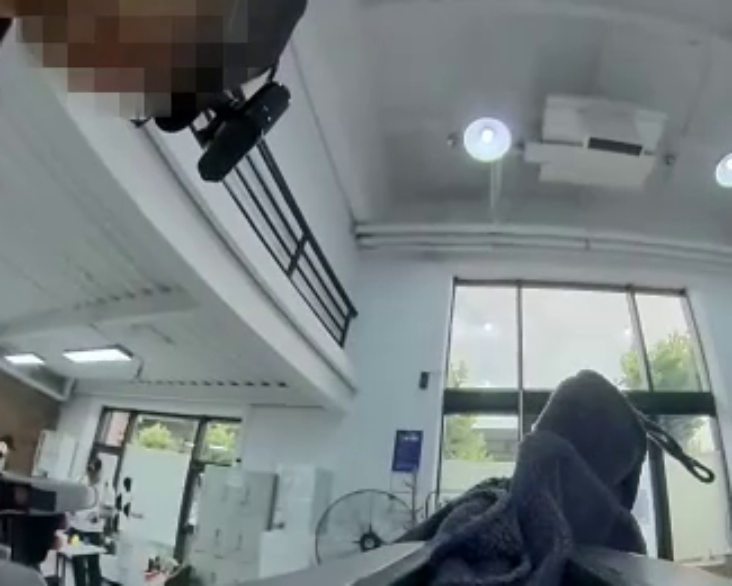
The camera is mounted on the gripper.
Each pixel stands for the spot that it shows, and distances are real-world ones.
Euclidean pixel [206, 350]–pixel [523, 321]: 147.7 in.
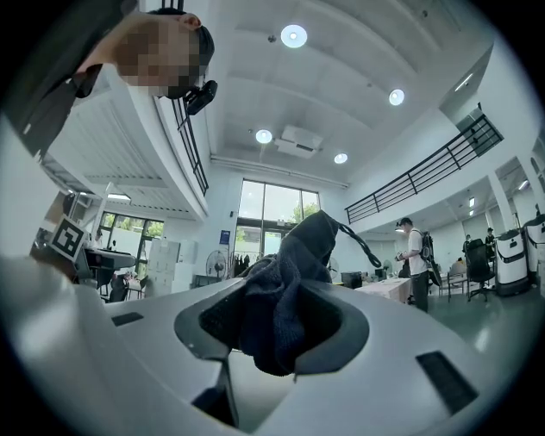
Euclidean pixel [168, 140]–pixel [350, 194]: 261.5 in.
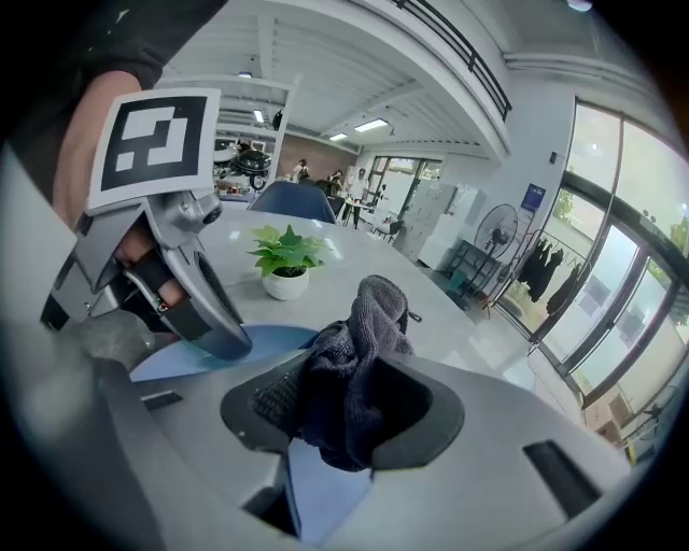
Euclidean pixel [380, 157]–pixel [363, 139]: 35.2 in.
